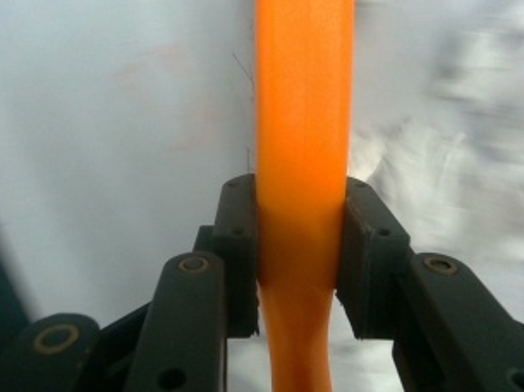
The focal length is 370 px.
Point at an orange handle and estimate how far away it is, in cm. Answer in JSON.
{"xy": [304, 7], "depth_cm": 7.9}
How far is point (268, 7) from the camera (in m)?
0.08
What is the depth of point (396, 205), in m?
0.16
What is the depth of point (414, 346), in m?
0.07
